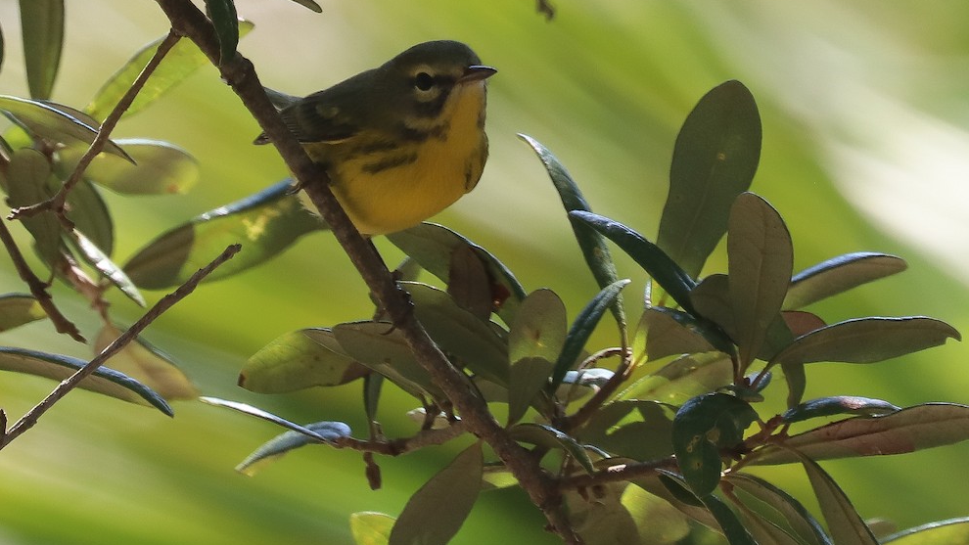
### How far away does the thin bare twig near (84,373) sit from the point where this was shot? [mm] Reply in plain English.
The thin bare twig near (84,373) sits 526 millimetres from the camera.

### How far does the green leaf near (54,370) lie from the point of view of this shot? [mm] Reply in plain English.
From where the picture was taken, the green leaf near (54,370) is about 567 millimetres away.

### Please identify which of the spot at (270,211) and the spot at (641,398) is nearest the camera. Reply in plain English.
The spot at (270,211) and the spot at (641,398) differ in depth, and the closer of them is the spot at (641,398).

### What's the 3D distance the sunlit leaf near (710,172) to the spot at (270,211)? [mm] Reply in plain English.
In the real scene, the sunlit leaf near (710,172) and the spot at (270,211) are separated by 178 millimetres, point to point.

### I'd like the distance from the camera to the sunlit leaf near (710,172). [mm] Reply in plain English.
The depth at the sunlit leaf near (710,172) is 576 millimetres.

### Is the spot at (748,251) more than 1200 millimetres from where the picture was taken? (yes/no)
no

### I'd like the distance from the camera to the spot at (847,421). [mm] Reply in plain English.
The distance from the camera to the spot at (847,421) is 535 millimetres.

